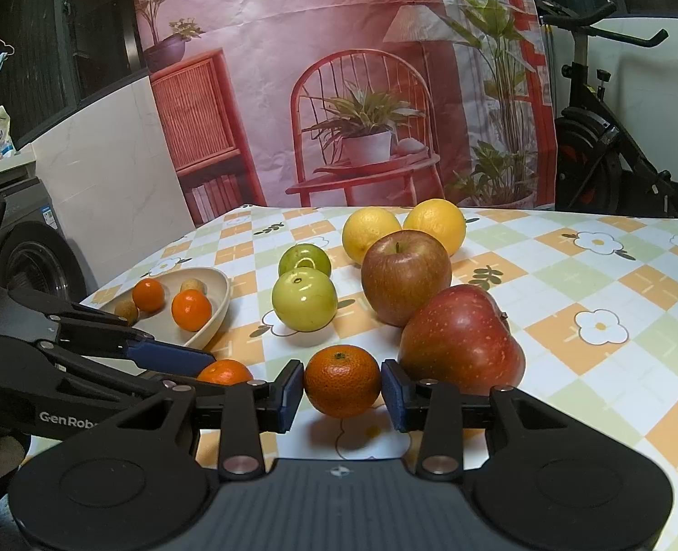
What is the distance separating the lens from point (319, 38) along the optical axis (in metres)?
0.747

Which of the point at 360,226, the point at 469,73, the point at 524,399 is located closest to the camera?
the point at 524,399

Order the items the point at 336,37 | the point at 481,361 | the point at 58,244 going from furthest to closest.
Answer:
1. the point at 58,244
2. the point at 336,37
3. the point at 481,361

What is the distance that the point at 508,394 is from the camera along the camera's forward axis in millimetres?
81

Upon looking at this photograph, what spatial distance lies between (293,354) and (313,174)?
29.75 inches

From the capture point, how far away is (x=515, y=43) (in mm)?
827

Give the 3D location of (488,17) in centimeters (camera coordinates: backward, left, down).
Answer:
(-78.0, -48.0, -83.7)

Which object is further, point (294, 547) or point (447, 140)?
point (447, 140)

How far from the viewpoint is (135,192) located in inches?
42.56

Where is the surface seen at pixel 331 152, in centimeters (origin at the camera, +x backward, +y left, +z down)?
(-89.4, 2.1, -33.7)

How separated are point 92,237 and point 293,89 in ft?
3.189

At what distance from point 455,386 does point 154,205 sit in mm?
1288

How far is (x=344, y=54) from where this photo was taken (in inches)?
30.65

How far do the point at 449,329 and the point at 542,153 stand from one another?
1202 mm

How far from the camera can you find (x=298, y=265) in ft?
0.919

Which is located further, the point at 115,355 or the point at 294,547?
the point at 115,355

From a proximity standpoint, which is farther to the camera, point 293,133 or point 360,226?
point 293,133

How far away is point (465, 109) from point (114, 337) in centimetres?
106.2

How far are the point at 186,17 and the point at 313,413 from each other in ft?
3.186

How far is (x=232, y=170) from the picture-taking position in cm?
84.7

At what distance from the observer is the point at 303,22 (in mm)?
718

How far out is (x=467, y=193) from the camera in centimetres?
102.9

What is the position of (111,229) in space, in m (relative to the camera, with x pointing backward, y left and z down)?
(-1.107, 0.887, -0.185)
